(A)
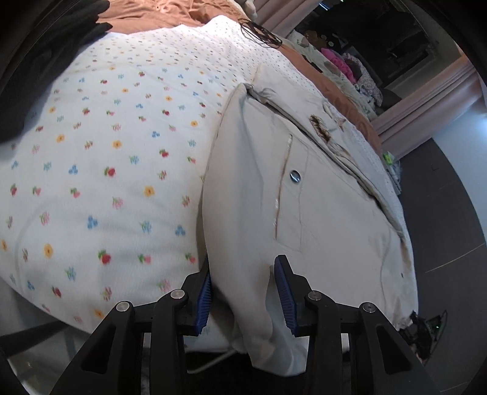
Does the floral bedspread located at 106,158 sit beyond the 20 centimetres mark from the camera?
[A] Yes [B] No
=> [B]
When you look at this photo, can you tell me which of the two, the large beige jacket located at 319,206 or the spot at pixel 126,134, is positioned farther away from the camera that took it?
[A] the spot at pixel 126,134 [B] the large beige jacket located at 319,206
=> [B]
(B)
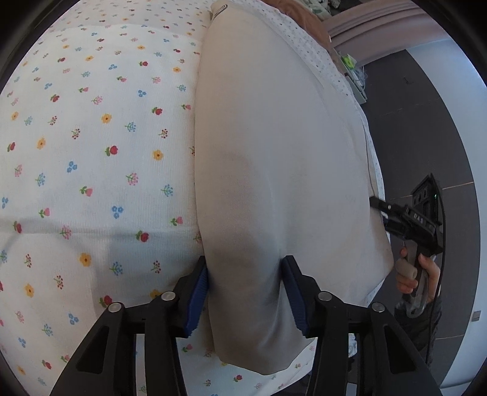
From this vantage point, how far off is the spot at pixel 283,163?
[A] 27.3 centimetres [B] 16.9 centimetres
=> [B]
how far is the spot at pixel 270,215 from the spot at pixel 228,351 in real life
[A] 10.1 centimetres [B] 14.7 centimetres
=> [A]
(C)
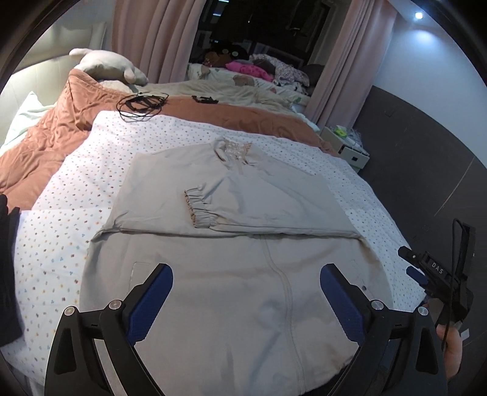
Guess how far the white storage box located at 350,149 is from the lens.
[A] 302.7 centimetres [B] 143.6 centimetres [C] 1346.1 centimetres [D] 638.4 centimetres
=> [B]
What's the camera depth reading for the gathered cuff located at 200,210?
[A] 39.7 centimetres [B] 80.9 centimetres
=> [A]
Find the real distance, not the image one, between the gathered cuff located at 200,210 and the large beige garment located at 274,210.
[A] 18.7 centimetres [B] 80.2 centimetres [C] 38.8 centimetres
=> [A]
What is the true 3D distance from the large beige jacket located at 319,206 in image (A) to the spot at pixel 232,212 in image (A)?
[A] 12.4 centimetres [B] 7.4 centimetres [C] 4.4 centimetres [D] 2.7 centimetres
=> [A]
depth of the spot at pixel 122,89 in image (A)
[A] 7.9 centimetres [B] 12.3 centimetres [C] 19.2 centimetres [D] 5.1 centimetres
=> [B]
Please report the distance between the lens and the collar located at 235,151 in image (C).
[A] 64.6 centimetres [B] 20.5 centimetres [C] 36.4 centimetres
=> [A]
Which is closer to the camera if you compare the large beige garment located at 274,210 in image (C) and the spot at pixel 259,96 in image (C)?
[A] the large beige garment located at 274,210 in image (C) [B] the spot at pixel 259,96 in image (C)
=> [A]
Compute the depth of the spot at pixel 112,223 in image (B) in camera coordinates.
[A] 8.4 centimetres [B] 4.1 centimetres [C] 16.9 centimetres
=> [A]
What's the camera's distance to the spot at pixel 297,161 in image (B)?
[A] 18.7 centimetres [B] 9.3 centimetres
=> [A]
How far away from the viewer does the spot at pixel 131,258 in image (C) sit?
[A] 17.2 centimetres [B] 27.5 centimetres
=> [B]
